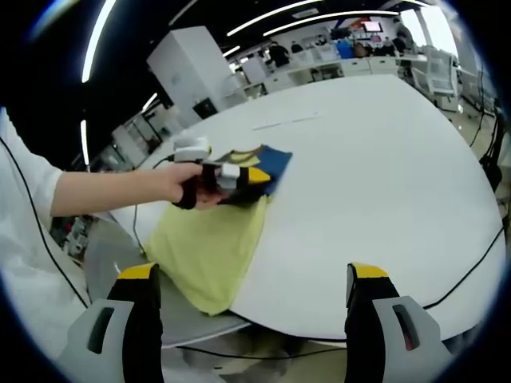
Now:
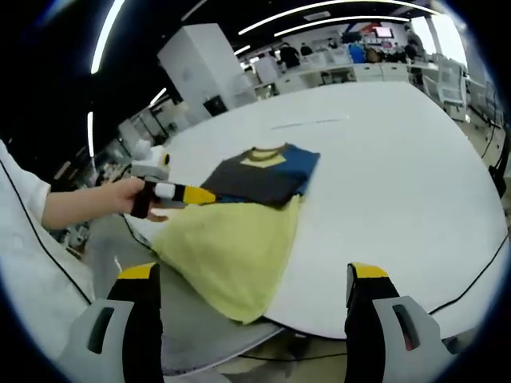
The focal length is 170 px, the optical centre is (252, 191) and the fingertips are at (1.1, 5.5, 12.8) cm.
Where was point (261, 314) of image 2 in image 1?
[227, 307]
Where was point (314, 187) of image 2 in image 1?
[283, 186]
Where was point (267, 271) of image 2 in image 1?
[233, 268]
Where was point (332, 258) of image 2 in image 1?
[304, 256]
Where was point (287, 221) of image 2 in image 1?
[254, 221]
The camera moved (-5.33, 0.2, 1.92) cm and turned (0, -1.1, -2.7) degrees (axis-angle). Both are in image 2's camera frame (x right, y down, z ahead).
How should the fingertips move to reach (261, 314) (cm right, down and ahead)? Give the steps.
In image 1: (227, 307)
Lens distortion: too large to triangulate
Estimated depth: about 18.3 cm
Right of the camera: about 1.2 cm
Down from the camera: about 16.4 cm
Offset = (right, down, depth) - fingertips = (1.2, 16.4, 18.3) - (1.1, 5.5, 12.8) = (0.1, 10.9, 5.5) cm
Would closing now pinch that exact spot? no
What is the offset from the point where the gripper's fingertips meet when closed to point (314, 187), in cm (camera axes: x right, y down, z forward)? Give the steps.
In image 1: (283, 186)
Lens distortion: too large to triangulate
Estimated depth: about 31.7 cm
Right of the camera: about 12.1 cm
Down from the camera: about -1.0 cm
Offset = (right, down, depth) - fingertips = (12.1, -1.0, 31.7) - (1.1, 5.5, 12.8) = (11.0, -6.5, 18.9) cm
Would closing now pinch that exact spot? no
